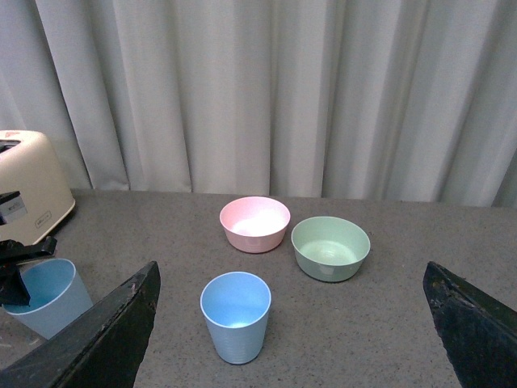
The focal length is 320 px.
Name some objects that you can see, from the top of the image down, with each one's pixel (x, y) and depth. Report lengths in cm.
gray curtain: [373, 99]; 59.2 cm
cream toaster: [35, 196]; 53.0 cm
pink bowl: [254, 224]; 59.3 cm
mint green bowl: [332, 249]; 53.4 cm

